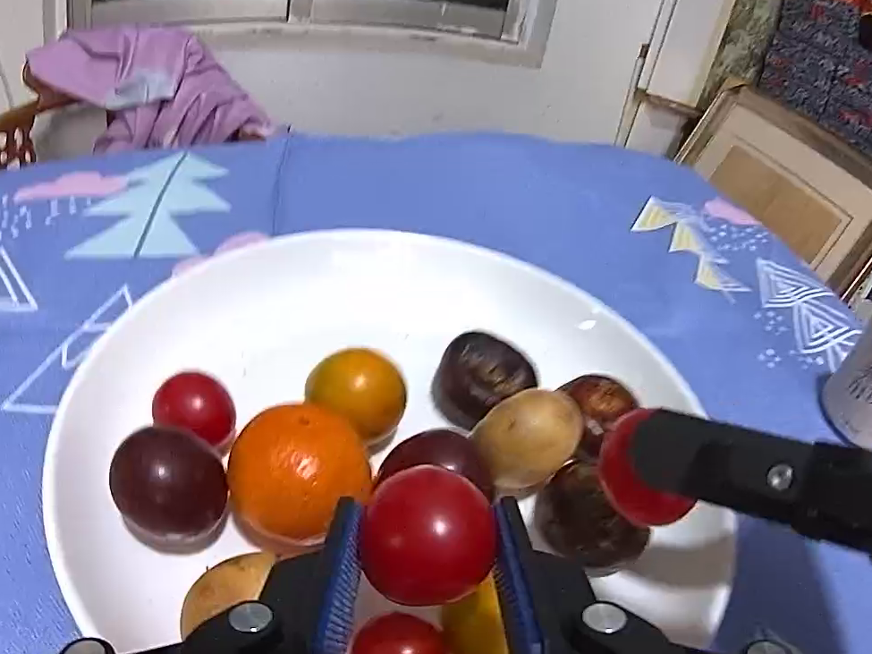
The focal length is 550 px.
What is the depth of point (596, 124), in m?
1.326
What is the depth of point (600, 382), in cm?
22.8
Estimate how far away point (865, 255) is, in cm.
85.4
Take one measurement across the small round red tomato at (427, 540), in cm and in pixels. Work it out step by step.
Real span ≈ 3.1 cm
Opposite edges: (427, 465), (427, 605)
Apparent span = 605 - 465 = 140 px
